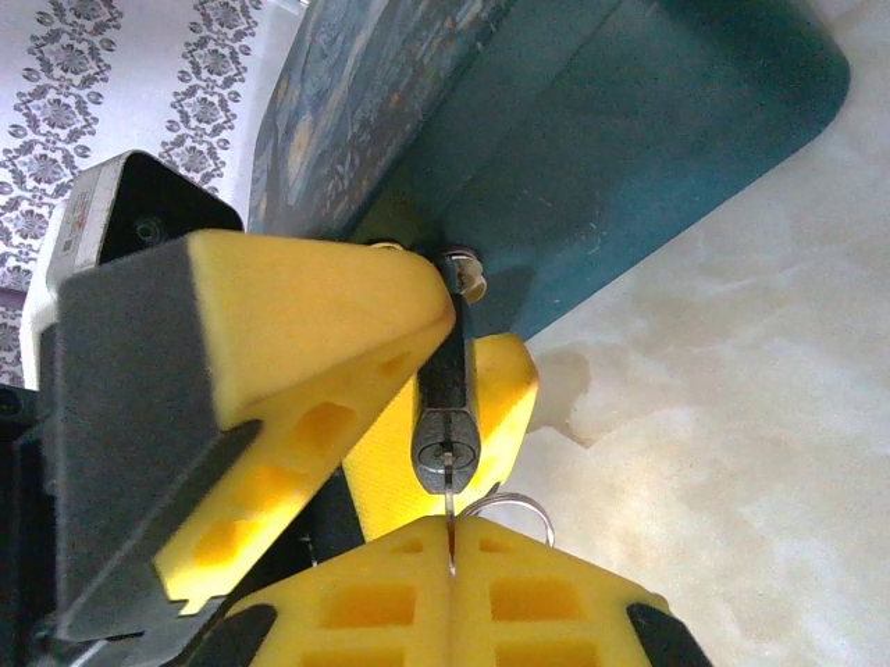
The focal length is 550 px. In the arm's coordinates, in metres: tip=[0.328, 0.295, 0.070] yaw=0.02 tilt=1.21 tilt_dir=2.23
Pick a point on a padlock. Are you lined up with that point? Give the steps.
Padlock: pixel (449, 417)
Going straight down, the gripper lands at: (448, 545)
Gap right in the picture ≈ 0.002 m
Gap up in the picture ≈ 0.022 m
Picture right, in the arm's axes = (cos(yaw), sin(yaw)) = (cos(0.02), sin(0.02)) = (1.000, 0.020)
Picture up, in the arm's axes = (-sin(yaw), cos(yaw)) = (-0.020, 1.000)
Move = gap right × picture right + gap up × picture up = 0.002 × (1.000, 0.020) + 0.022 × (-0.020, 1.000) = (0.002, 0.022) m
Target = tip + move = (0.328, 0.295) + (0.002, 0.022) = (0.330, 0.317) m
Distance to move = √(0.002² + 0.022²) = 0.022 m
Lined up (within 0.02 m)? 0.022 ≥ 0.02, so no
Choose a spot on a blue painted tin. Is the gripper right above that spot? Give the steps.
Blue painted tin: pixel (626, 139)
Going straight down, the gripper lands at: (448, 545)
Gap right in the picture ≈ 0.035 m
Gap up in the picture ≈ 0.069 m
Picture right, in the arm's axes = (cos(yaw), sin(yaw)) = (cos(0.02), sin(0.02)) = (1.000, 0.020)
Picture up, in the arm's axes = (-sin(yaw), cos(yaw)) = (-0.020, 1.000)
Move = gap right × picture right + gap up × picture up = 0.035 × (1.000, 0.020) + 0.069 × (-0.020, 1.000) = (0.034, 0.070) m
Target = tip + move = (0.328, 0.295) + (0.034, 0.070) = (0.362, 0.365) m
Distance to move = √(0.034² + 0.070²) = 0.078 m
Lined up (within 0.02 m)? 0.078 ≥ 0.02, so no
